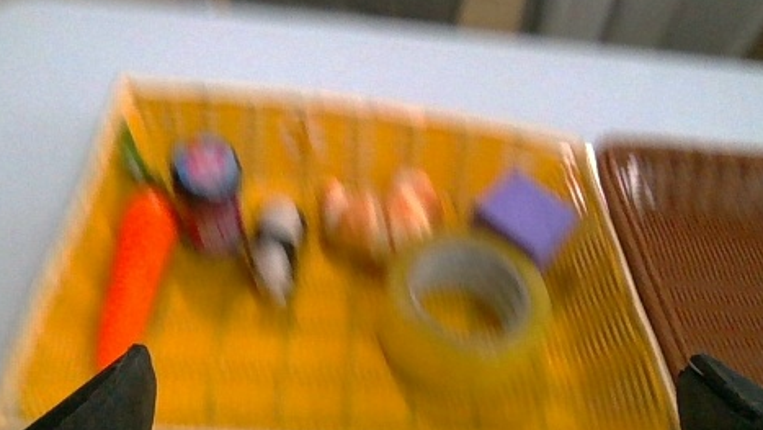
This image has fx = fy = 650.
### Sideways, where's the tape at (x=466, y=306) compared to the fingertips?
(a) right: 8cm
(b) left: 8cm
a

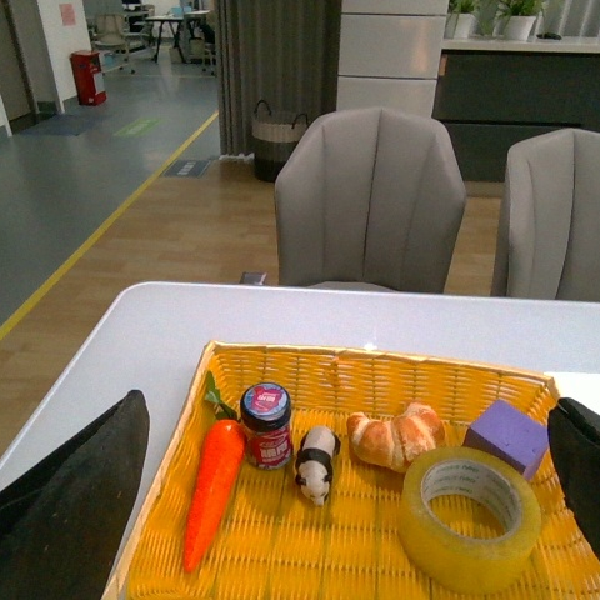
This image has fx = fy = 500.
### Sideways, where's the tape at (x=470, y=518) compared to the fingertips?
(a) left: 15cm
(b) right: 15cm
b

